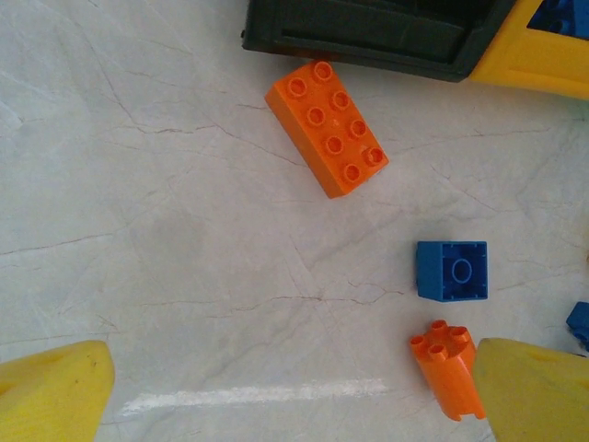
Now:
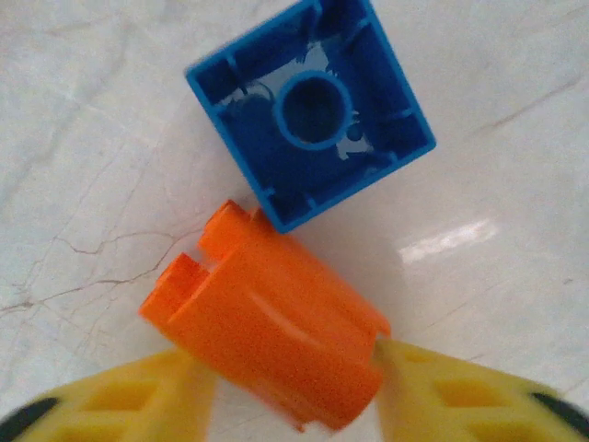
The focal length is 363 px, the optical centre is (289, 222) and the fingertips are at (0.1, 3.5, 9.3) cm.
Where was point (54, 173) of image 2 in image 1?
[356, 249]
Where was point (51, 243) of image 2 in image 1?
[342, 276]
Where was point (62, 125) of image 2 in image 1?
[367, 233]
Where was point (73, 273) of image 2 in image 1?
[343, 292]
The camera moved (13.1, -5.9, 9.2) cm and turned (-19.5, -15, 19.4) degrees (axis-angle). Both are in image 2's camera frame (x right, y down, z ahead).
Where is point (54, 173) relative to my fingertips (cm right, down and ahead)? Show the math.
Same point in image 1: (356, 249)
Lens distortion: small
Without the rotation = (356, 249) rotated by (19.5, 15, -19.4) degrees = (450, 76)
Shift in x = 450 - 54 = 396 px
Pixels from centre = 450 - 289 = 161 px
Depth = (focal length · move right - pixels from centre · move ahead) / shift = (363 · 13.1 - 161 · 9.2) / 396 = (4755.3 - 1481.2) / 396 = 3274.1 / 396 = 8.3 cm
Right of the camera = (x - centre x) · depth / focal length = (54 - 289) · 8.3 / 363 = -5.4 cm
Down from the camera = (y - centre y) · depth / focal length = (173 - 222) · 8.3 / 363 = -1.1 cm
Offset = (right, down, depth) - fingertips = (-5.4, -1.1, 8.3) - (0.1, 3.5, 9.3) = (-5.5, -4.6, -1.0) cm
Would the fingertips close on that exact spot? no
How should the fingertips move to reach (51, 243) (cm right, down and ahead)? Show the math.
Same point in image 1: (342, 276)
Lens distortion: small
Without the rotation = (342, 276) rotated by (19.5, 15, -19.4) degrees = (441, 112)
Shift in x = 441 - 51 = 390 px
Pixels from centre = 441 - 289 = 152 px
Depth = (focal length · move right - pixels from centre · move ahead) / shift = (363 · 13.1 - 152 · 9.2) / 390 = (4755.3 - 1398.4) / 390 = 3356.9 / 390 = 8.6 cm
Right of the camera = (x - centre x) · depth / focal length = (51 - 289) · 8.6 / 363 = -5.6 cm
Down from the camera = (y - centre y) · depth / focal length = (243 - 222) · 8.6 / 363 = 0.5 cm
Offset = (right, down, depth) - fingertips = (-5.6, 0.5, 8.6) - (0.1, 3.5, 9.3) = (-5.7, -3.0, -0.7) cm
Would the fingertips close on that exact spot? no
